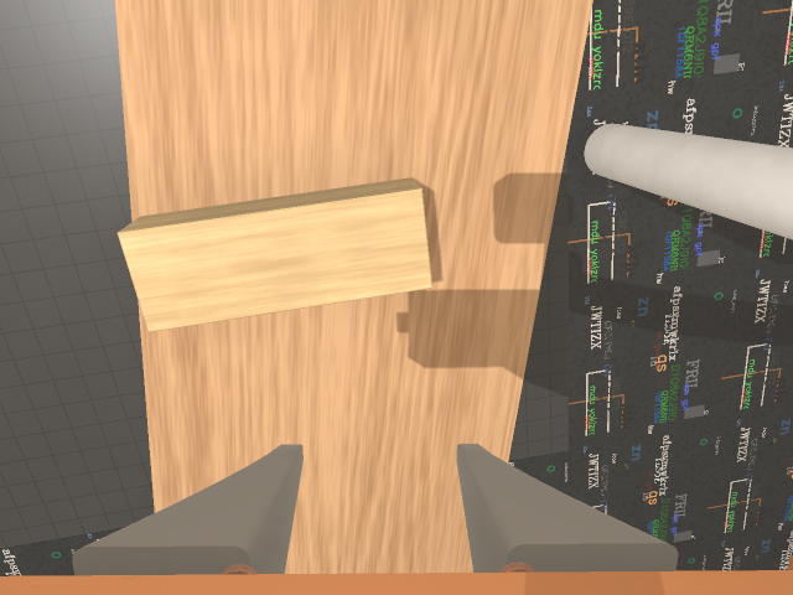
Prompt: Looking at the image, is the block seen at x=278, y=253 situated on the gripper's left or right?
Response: Left

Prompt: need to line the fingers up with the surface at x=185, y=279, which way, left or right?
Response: Left

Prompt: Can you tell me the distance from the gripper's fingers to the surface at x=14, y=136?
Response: Approx. 29.2 centimetres

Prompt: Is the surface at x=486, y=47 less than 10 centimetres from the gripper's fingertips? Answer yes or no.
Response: No

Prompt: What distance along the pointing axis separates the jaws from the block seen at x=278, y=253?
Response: Approx. 18.3 centimetres

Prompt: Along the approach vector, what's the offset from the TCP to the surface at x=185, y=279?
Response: Approx. 17.9 centimetres

